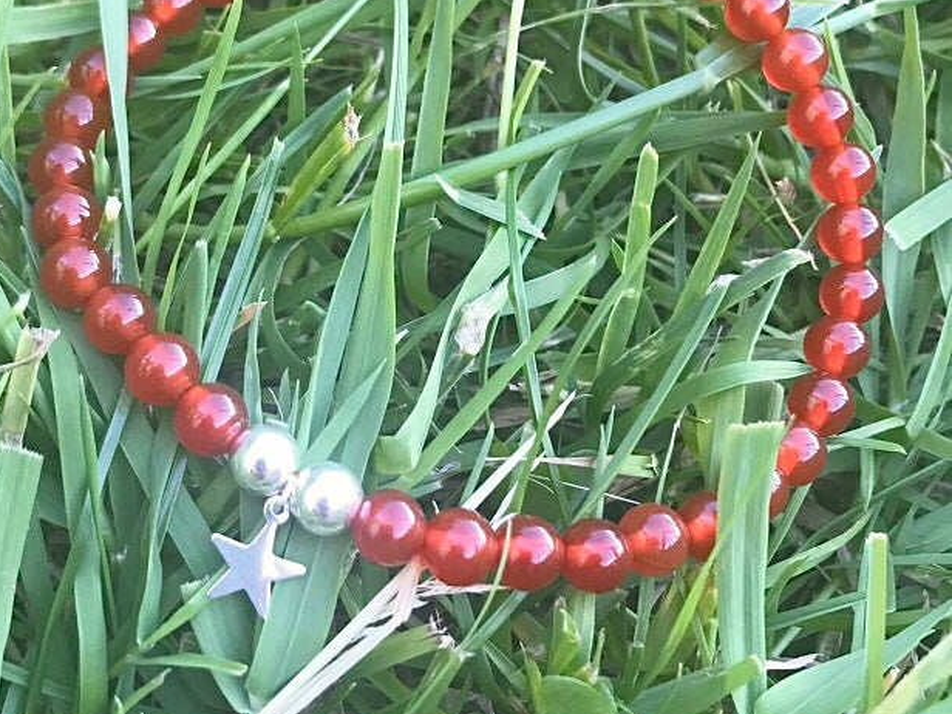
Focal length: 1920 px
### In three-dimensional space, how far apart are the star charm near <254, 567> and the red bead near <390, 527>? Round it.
0.01 m

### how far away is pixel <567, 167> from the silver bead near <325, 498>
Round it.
0.04 m

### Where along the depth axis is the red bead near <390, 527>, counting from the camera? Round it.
0.15 m

